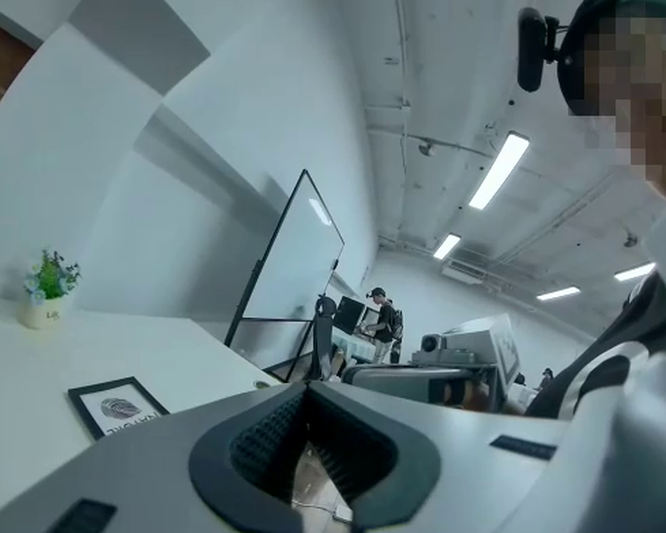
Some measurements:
(1) How big is the depth gap between point 358,256 and point 267,254?
A) 2.72 metres B) 0.98 metres C) 4.54 metres D) 1.63 metres
Solution: A
(2) In terms of distance from the camera, by what margin does point 425,126 exceed point 444,353?
A) 3.54 metres B) 1.87 metres
Solution: B
(3) Estimate, in the real 3D scene, the distance from point 425,126 to point 214,304.
A) 2.74 metres B) 4.87 metres
Solution: A
(4) What's the camera depth reading for point 473,263?
A) 4.59 metres B) 2.50 metres C) 8.45 metres
Solution: A
(5) Camera distance of point 365,143?
A) 2.40 metres B) 4.88 metres
Solution: A
(6) What depth does the camera see point 214,304 at?
A) 2.82 metres B) 1.79 metres C) 0.72 metres D) 1.13 metres
Solution: D
